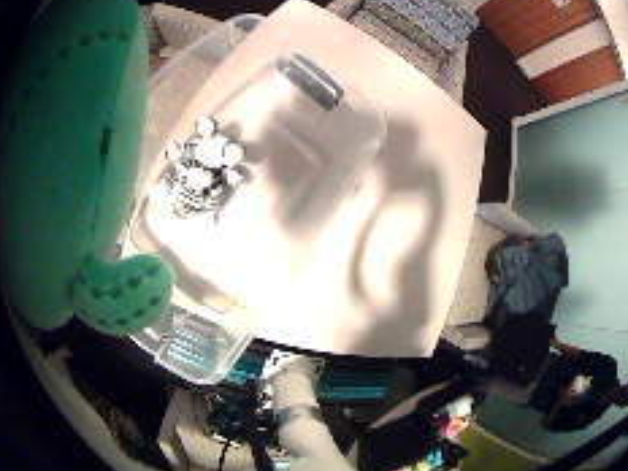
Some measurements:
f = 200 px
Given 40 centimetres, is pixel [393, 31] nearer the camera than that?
no
